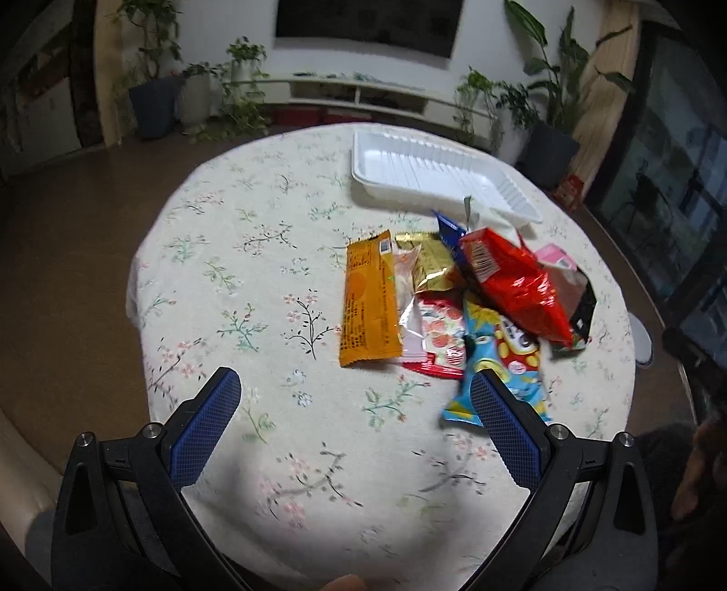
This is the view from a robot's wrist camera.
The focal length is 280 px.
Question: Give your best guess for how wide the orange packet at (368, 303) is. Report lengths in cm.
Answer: 4.1 centimetres.

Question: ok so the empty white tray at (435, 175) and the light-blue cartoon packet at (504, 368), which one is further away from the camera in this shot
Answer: The empty white tray.

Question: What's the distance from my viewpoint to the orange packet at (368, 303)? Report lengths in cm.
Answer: 21.0 centimetres.

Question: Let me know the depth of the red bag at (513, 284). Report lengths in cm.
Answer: 20.5 centimetres.

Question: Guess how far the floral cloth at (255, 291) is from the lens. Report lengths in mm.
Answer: 205 millimetres.

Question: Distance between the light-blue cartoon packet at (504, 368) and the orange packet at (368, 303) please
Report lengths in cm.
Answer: 11.5 centimetres.

